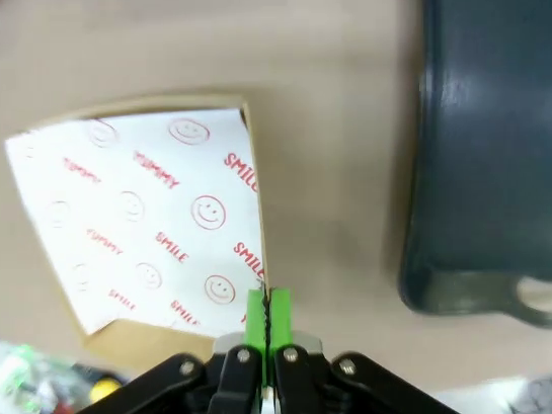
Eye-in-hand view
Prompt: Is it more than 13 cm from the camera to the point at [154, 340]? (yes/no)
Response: Yes.

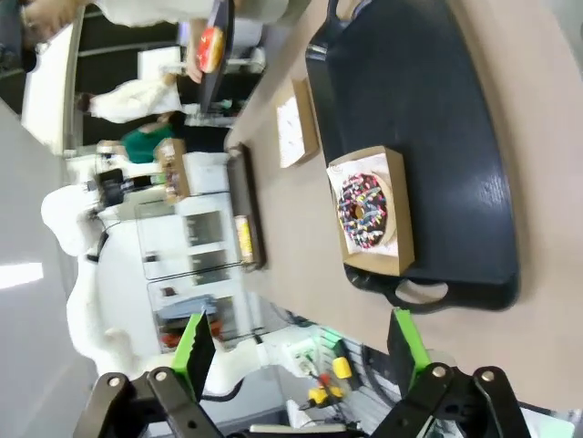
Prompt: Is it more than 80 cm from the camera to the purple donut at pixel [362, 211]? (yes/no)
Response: No.

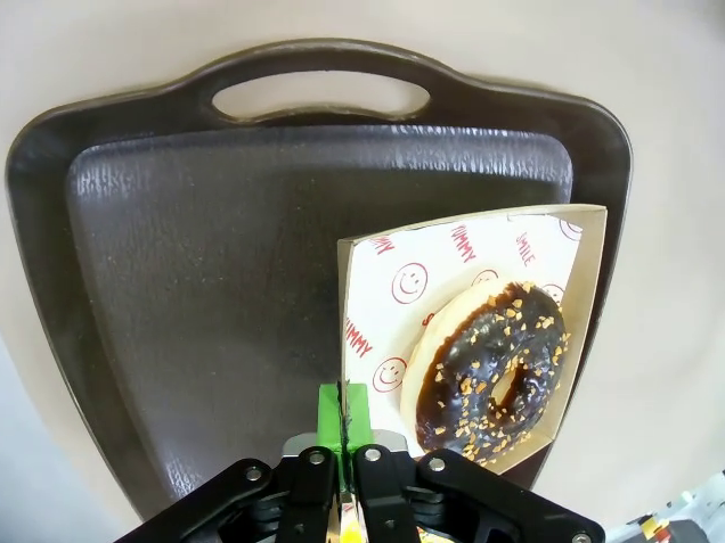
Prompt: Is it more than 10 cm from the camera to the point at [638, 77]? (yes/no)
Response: Yes.

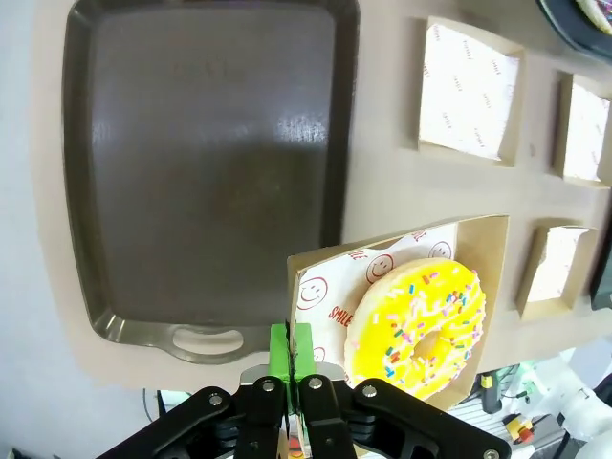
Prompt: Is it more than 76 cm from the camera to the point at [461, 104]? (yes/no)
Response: No.

